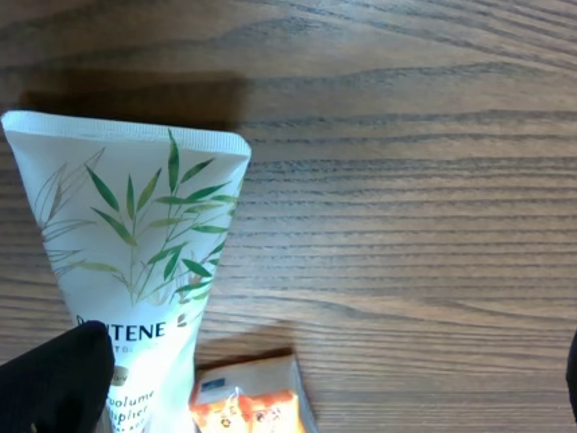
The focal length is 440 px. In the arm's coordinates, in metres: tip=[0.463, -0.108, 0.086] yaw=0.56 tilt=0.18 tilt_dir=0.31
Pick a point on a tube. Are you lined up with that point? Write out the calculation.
Tube: at (131, 233)
Going straight down, the gripper lands at: (291, 168)
Error right in the image: about -0.055 m
Error up in the image: about -0.005 m
Image right, in the arm's axes = (cos(yaw), sin(yaw)) = (cos(0.56), sin(0.56)) = (0.847, 0.531)
Image up, in the arm's axes = (-sin(yaw), cos(yaw)) = (-0.531, 0.847)
Move = error right * image right + error up * image up = -0.055 * (0.847, 0.531) + (-0.005) * (-0.531, 0.847) = (-0.044, -0.033) m
Goal = tip + move = (0.463, -0.108) + (-0.044, -0.033) = (0.419, -0.141) m
Length of the move = sqrt((-0.044)^2 + (-0.033)^2) = 0.055 m
Lined up (within 0.02 m)? 0.055 >= 0.02, so no
